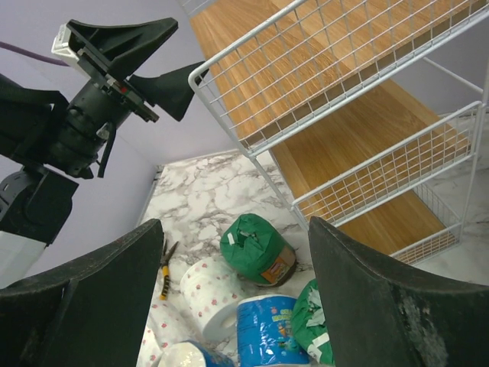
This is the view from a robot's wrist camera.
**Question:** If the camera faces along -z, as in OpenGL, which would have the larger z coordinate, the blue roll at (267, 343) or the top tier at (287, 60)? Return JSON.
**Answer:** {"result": "the top tier"}

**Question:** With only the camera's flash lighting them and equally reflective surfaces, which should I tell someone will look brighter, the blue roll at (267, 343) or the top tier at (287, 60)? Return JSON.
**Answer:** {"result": "the top tier"}

